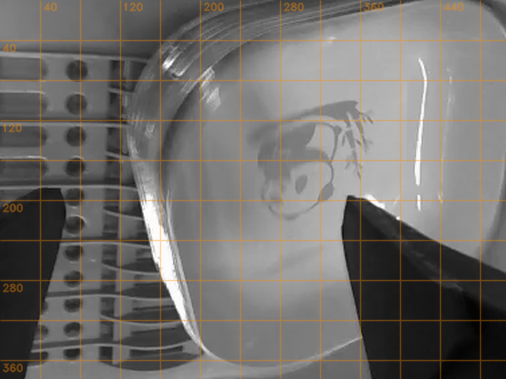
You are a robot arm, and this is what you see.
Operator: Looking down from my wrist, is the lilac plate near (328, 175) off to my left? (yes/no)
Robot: No.
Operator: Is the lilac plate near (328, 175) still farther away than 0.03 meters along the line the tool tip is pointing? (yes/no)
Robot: Yes.
